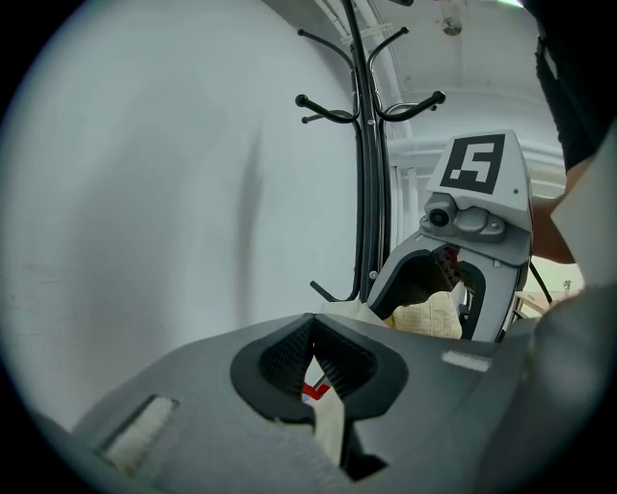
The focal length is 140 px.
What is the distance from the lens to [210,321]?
34.9 cm

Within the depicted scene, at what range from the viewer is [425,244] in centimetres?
12.4

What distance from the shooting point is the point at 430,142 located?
848 millimetres

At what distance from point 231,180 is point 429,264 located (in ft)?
1.60

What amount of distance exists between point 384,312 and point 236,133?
57.9cm

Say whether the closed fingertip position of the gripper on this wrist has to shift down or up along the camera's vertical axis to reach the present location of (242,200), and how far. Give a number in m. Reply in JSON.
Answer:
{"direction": "up", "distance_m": 0.190}

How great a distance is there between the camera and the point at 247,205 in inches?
17.17

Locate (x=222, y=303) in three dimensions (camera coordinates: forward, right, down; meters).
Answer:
(0.381, -0.263, 0.179)

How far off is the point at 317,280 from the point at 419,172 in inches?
65.82

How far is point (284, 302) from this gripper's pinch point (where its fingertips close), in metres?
0.54

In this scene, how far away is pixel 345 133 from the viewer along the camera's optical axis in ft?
3.45

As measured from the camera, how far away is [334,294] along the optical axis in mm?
989

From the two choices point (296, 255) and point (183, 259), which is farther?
point (296, 255)

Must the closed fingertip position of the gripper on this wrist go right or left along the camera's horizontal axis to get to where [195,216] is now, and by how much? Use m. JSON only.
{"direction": "left", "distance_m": 0.302}

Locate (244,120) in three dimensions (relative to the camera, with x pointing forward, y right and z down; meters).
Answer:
(0.379, -0.221, -0.417)

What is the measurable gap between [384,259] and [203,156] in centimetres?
48.6

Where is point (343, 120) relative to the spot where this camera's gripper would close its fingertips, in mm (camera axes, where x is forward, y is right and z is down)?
(95, 50, -268)

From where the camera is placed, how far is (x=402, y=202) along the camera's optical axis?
1318 mm

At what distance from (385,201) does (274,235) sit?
0.41m

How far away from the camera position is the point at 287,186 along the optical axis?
57.5 centimetres

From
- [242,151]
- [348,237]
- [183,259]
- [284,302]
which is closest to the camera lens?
[183,259]

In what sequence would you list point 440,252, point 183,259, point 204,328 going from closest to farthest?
1. point 440,252
2. point 183,259
3. point 204,328

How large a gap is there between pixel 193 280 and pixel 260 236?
9.79 inches

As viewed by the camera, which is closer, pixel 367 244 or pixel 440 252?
pixel 440 252

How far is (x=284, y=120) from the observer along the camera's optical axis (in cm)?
51.8

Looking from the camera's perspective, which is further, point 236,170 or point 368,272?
point 236,170

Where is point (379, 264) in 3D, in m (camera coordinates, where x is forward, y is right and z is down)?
(0.201, 0.101, 0.031)
